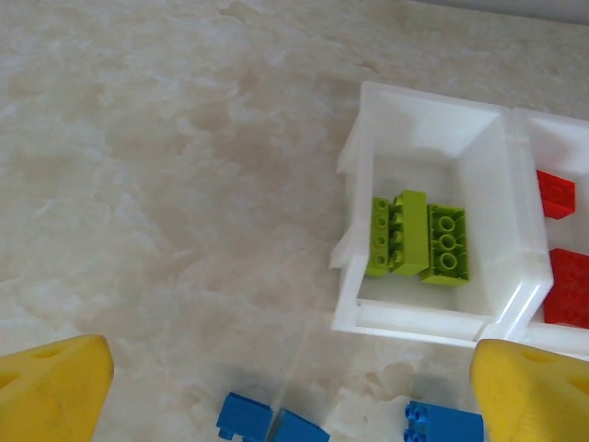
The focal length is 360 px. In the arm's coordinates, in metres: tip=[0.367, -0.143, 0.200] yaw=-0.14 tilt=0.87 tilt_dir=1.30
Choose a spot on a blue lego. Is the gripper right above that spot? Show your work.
Blue lego: at (433, 423)
Where the gripper would land: (249, 371)
Error right in the image ~ 0.121 m
Error up in the image ~ -0.031 m
Image right, in the arm's axes = (cos(yaw), sin(yaw)) = (cos(-0.14), sin(-0.14)) = (0.990, -0.140)
Image up, in the arm's axes = (-sin(yaw), cos(yaw)) = (0.140, 0.990)
Move = error right * image right + error up * image up = 0.121 * (0.990, -0.140) + (-0.031) * (0.140, 0.990) = (0.115, -0.048) m
New position = tip + move = (0.367, -0.143) + (0.115, -0.048) = (0.482, -0.191) m
Length of the move = sqrt(0.115**2 + (-0.048)**2) = 0.125 m
Lined up (within 0.02 m)? 0.125 >= 0.02, so no
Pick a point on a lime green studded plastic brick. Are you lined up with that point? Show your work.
Lime green studded plastic brick: at (448, 257)
Where the gripper would land: (249, 371)
Error right in the image ~ 0.153 m
Error up in the image ~ 0.086 m
Image right, in the arm's axes = (cos(yaw), sin(yaw)) = (cos(-0.14), sin(-0.14)) = (0.990, -0.140)
Image up, in the arm's axes = (-sin(yaw), cos(yaw)) = (0.140, 0.990)
Move = error right * image right + error up * image up = 0.153 * (0.990, -0.140) + 0.086 * (0.140, 0.990) = (0.164, 0.064) m
New position = tip + move = (0.367, -0.143) + (0.164, 0.064) = (0.531, -0.079) m
Length of the move = sqrt(0.164**2 + 0.064**2) = 0.176 m
Lined up (within 0.02 m)? 0.176 >= 0.02, so no
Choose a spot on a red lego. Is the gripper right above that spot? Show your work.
Red lego: at (557, 191)
Where the gripper would land: (249, 371)
Error right in the image ~ 0.267 m
Error up in the image ~ 0.154 m
Image right, in the arm's axes = (cos(yaw), sin(yaw)) = (cos(-0.14), sin(-0.14)) = (0.990, -0.140)
Image up, in the arm's axes = (-sin(yaw), cos(yaw)) = (0.140, 0.990)
Move = error right * image right + error up * image up = 0.267 * (0.990, -0.140) + 0.154 * (0.140, 0.990) = (0.286, 0.115) m
New position = tip + move = (0.367, -0.143) + (0.286, 0.115) = (0.653, -0.028) m
Length of the move = sqrt(0.286**2 + 0.115**2) = 0.308 m
Lined up (within 0.02 m)? 0.308 >= 0.02, so no
